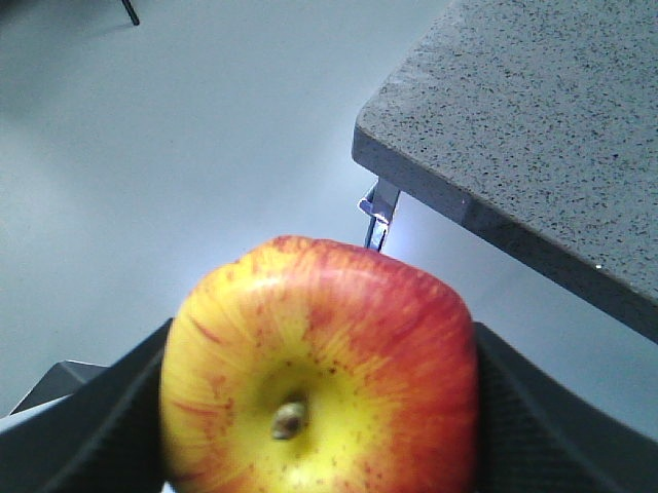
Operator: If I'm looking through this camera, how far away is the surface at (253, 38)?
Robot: 56.1in
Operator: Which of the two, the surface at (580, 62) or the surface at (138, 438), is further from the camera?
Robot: the surface at (580, 62)
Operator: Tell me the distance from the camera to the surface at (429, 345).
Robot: 3.7in
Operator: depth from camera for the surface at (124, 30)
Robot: 56.1in
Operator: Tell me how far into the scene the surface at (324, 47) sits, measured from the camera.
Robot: 55.9in
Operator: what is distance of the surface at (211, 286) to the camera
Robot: 4.0in
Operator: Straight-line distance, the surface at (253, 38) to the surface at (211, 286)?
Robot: 56.9in
